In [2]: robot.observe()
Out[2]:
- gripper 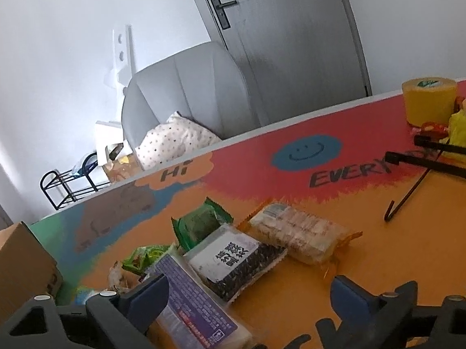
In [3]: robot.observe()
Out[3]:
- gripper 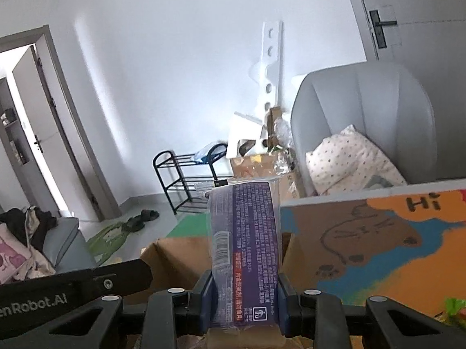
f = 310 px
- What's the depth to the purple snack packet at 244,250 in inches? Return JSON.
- {"result_in": 5.5}
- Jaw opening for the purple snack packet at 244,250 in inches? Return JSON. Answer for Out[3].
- {"result_in": 1.3}
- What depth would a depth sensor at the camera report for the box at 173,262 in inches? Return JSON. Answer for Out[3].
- {"result_in": 12.4}
